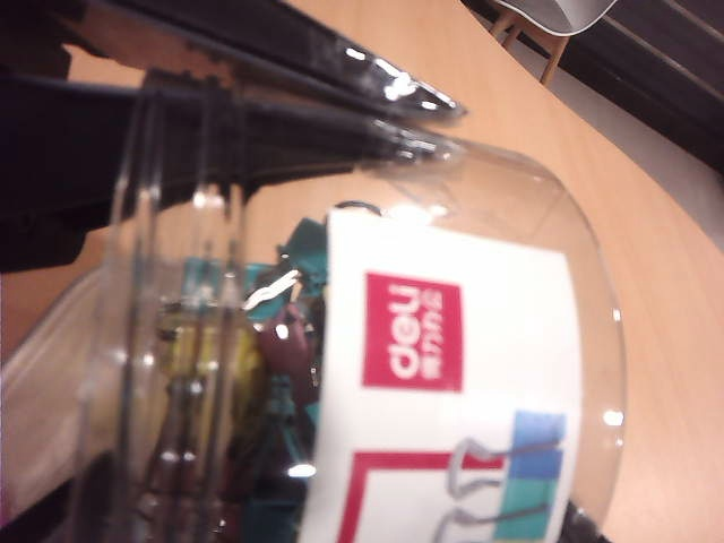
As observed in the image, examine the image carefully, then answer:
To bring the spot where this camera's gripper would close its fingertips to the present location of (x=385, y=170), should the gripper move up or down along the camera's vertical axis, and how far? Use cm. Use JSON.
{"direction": "up", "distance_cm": 5.3}

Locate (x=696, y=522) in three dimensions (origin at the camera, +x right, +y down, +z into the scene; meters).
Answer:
(0.224, 0.173, 0.351)

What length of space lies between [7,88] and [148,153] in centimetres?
1.8

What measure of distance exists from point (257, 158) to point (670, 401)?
443 millimetres

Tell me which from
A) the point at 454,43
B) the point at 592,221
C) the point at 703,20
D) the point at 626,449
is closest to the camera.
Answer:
the point at 626,449

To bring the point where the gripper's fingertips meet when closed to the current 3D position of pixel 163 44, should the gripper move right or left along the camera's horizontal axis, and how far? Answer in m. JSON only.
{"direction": "left", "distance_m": 0.018}

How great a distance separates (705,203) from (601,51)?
1005 millimetres

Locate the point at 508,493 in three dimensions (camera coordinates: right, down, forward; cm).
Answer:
(2.0, 3.2, 7.3)

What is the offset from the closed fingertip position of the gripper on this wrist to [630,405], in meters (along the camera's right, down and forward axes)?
(0.206, 0.065, 0.293)

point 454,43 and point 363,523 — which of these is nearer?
point 363,523

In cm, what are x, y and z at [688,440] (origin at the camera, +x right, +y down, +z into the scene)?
(24.5, 13.1, 39.6)

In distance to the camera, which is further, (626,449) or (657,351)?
(657,351)

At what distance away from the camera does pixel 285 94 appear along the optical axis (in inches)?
3.03

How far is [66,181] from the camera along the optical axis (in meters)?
0.070

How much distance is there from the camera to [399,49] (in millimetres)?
548

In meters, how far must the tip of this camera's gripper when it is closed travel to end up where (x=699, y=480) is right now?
0.394

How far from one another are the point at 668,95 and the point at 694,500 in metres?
3.181

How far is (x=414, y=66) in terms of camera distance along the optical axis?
0.542m

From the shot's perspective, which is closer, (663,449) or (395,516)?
(395,516)

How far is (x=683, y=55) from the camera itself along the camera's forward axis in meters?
2.784

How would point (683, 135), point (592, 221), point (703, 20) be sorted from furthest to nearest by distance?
point (683, 135) > point (703, 20) > point (592, 221)

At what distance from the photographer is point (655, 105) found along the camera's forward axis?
2.943 meters

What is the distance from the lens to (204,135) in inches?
2.71

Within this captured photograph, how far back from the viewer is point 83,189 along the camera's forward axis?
7.2cm

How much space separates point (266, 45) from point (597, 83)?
333.1 centimetres

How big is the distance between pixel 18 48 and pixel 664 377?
47.7cm

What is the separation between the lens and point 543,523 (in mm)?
74
